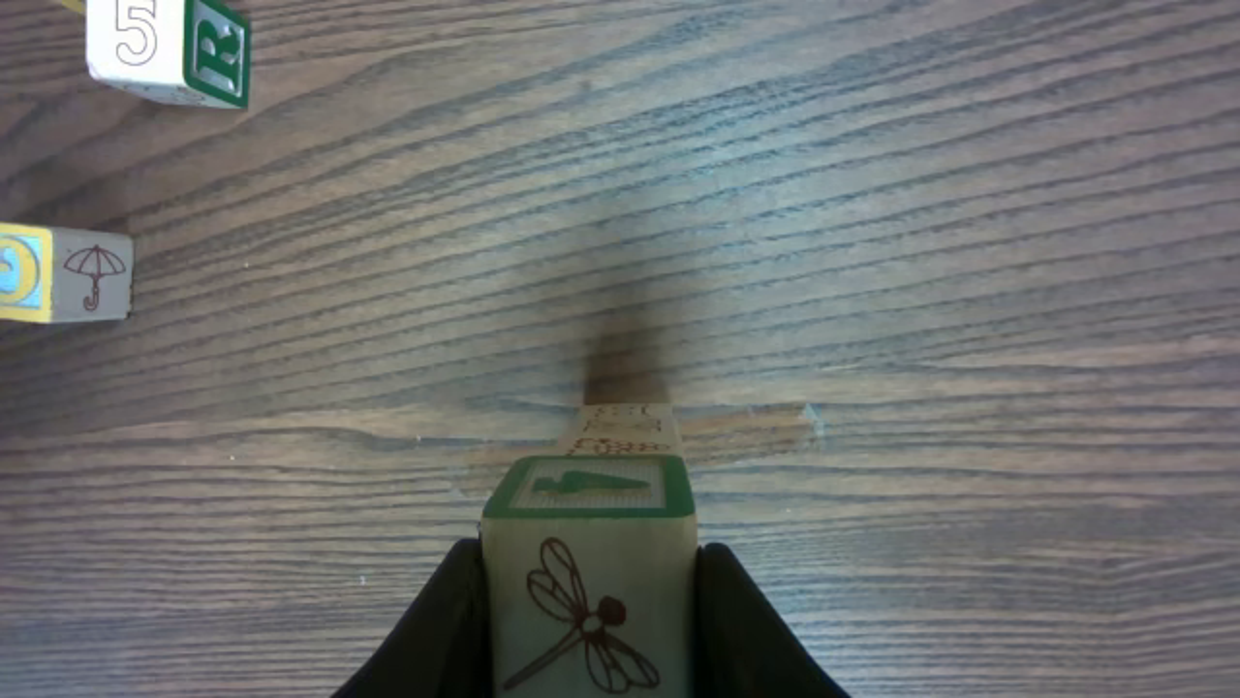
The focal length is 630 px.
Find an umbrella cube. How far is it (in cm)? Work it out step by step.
Location: (66, 268)
Edges: (60, 320), (67, 229)
Size in the image = √((67 − 60)² + (320 − 229)²) = 91 px
Real size ≈ 2.9 cm
Depth = focal length × real size ÷ size in the image = 630 × 2.9 ÷ 91 = 20.1 cm
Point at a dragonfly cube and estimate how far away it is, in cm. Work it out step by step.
Location: (588, 516)
Edges: (483, 551), (694, 551)
Size in the image = 694 − 483 = 211 px
Real size ≈ 2.8 cm
Depth = focal length × real size ÷ size in the image = 630 × 2.8 ÷ 211 = 8.4 cm
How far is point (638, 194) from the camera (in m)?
0.209
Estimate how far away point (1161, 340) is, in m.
0.203
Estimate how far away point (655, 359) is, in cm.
21.4
